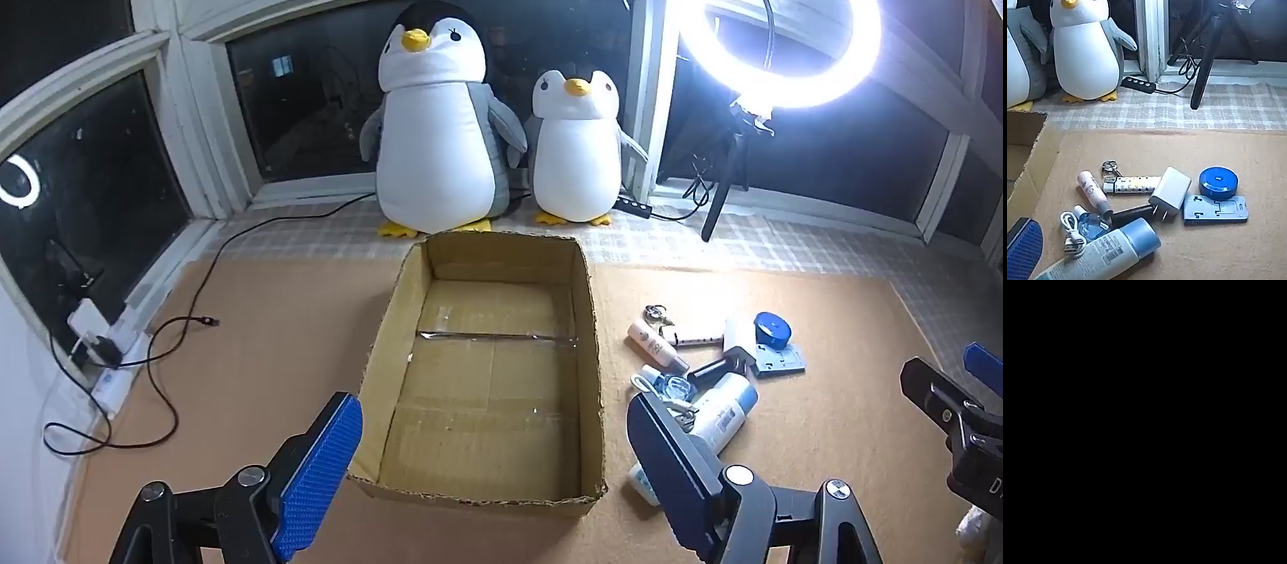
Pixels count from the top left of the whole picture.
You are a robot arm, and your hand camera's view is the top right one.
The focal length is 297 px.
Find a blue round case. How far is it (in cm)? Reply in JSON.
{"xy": [1218, 182], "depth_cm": 36.4}
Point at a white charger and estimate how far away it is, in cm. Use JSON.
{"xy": [1170, 188], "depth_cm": 34.3}
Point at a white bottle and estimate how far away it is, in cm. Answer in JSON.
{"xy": [1095, 262], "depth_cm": 27.1}
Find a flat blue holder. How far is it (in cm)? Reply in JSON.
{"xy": [1214, 210], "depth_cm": 34.4}
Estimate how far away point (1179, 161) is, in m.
0.415
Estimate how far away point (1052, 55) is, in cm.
51.0
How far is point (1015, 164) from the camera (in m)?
0.406
